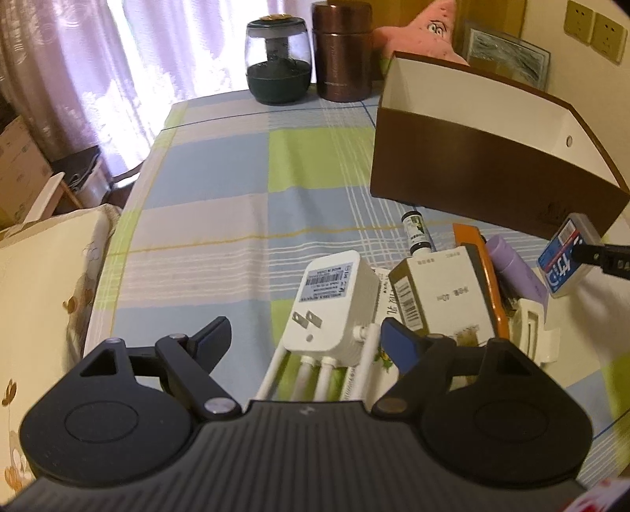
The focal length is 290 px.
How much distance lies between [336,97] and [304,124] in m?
0.106

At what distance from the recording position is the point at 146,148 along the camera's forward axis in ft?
4.721

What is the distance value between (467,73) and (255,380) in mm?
514

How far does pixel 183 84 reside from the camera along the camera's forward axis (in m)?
1.230

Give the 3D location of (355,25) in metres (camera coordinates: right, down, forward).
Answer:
(0.082, -0.377, 0.382)

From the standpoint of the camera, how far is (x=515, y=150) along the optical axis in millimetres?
221

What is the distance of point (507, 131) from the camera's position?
1.337ft

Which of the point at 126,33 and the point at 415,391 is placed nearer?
the point at 415,391

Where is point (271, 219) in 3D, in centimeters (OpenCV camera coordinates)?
(-3.9, -3.4, 32.5)

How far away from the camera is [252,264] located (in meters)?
0.288

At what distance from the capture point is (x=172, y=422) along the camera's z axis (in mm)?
51

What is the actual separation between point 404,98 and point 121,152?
164.2 centimetres

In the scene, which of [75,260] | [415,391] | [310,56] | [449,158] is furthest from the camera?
[75,260]

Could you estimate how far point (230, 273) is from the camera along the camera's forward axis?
286 millimetres

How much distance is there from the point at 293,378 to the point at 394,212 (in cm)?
21.2

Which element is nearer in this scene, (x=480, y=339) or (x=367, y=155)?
(x=480, y=339)

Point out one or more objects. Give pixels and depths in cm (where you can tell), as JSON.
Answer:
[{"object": "white carton", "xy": [440, 295], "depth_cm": 18.9}, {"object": "white plug-in router", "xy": [330, 303], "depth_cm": 20.9}, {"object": "orange pen", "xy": [477, 268]}, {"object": "table", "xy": [219, 197], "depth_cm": 35.2}, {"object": "glass jar", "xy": [278, 63]}, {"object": "lilac tube", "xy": [516, 268], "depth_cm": 22.6}]

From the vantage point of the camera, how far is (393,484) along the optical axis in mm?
37
